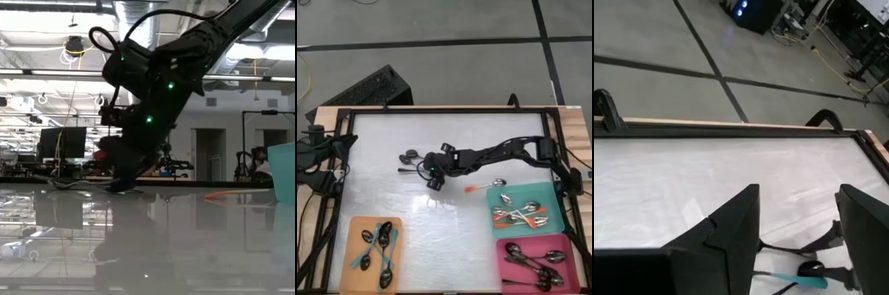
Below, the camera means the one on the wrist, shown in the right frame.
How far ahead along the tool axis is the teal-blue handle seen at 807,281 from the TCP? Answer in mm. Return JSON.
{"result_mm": 208}
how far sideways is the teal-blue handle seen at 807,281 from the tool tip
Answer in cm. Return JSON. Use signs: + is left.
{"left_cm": -3.7}
